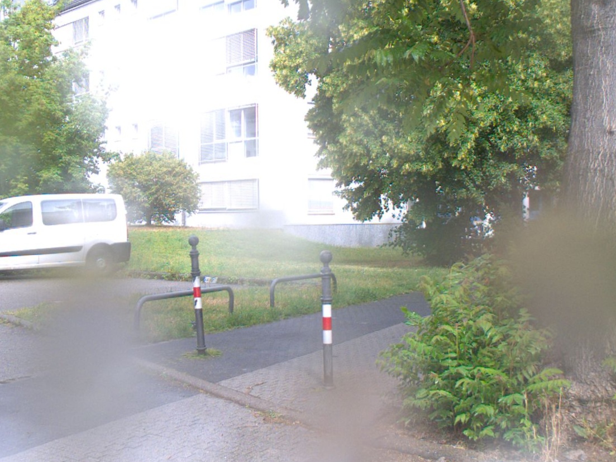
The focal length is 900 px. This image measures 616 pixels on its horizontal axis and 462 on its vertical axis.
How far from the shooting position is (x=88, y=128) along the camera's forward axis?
2761cm

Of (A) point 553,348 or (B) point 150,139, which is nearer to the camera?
(A) point 553,348

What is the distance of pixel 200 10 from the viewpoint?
41738 millimetres

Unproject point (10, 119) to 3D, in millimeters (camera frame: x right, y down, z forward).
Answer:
(-9179, -3273, 27315)

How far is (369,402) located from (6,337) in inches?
207

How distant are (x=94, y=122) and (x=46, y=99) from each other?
5.31ft

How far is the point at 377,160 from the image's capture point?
2132 cm

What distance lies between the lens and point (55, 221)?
20922 mm

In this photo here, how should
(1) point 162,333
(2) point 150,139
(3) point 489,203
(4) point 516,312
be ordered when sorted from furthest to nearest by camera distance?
(2) point 150,139 → (3) point 489,203 → (1) point 162,333 → (4) point 516,312

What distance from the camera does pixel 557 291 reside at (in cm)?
557

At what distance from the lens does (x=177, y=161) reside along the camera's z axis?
1459 inches

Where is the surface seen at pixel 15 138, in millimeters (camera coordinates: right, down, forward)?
(-8954, -2687, 27125)

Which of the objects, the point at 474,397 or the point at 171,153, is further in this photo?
the point at 171,153

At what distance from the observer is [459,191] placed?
20778 mm

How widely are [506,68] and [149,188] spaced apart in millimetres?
30969

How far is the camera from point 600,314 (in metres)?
5.38

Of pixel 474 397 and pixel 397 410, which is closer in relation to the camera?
pixel 474 397

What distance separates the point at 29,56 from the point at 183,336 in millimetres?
20978

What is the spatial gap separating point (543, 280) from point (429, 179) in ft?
49.0

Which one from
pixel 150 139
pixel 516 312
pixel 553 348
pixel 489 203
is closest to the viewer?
pixel 553 348

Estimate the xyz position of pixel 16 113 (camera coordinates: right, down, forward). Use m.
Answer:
(-9.43, -3.61, 28.64)

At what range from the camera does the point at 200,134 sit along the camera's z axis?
41729 millimetres

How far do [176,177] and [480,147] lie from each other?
1869cm
